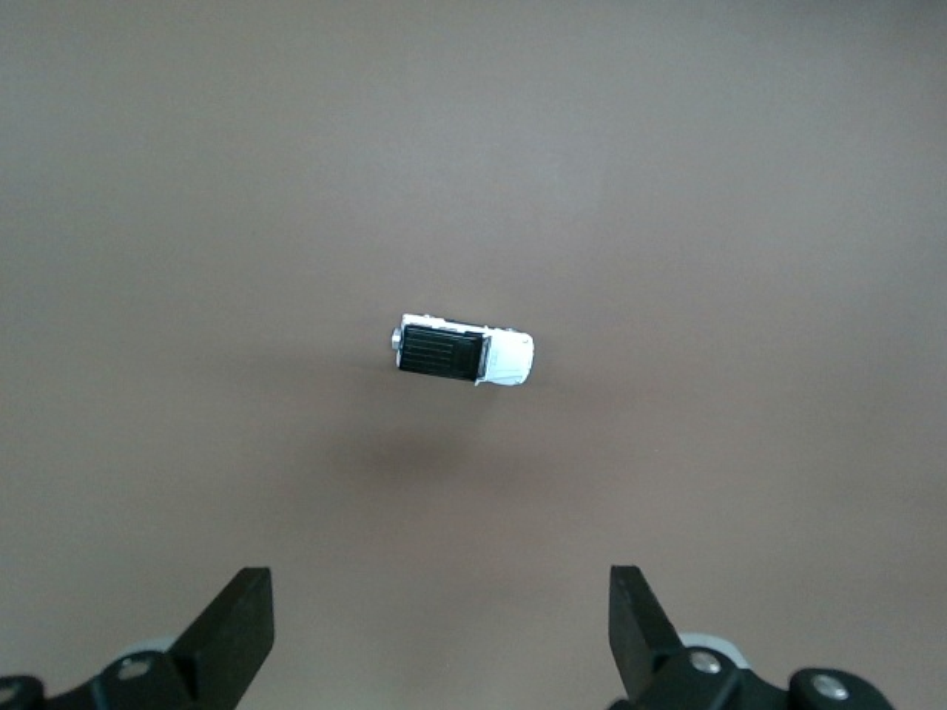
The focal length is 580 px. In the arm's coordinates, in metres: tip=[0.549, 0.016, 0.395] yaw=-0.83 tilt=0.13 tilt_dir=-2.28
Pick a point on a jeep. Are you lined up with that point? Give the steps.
Jeep: at (466, 349)
Spot straight below the gripper: (459, 348)
Offset right in the image: about 0.006 m
Offset up in the image: about -0.001 m
Image right, in the arm's axes = (cos(yaw), sin(yaw)) = (cos(-0.83), sin(-0.83)) = (0.675, -0.738)
Image up, in the arm's axes = (-sin(yaw), cos(yaw)) = (0.738, 0.675)
Move = offset right * image right + offset up * image up = 0.006 * (0.675, -0.738) + (-0.001) * (0.738, 0.675) = (0.003, -0.005) m
New position = tip + move = (0.549, 0.016) + (0.003, -0.005) = (0.552, 0.011) m
Distance to move = sqrt(0.003^2 + (-0.005)^2) = 0.006 m
Lined up (within 0.02 m)? 0.006 < 0.02, so yes
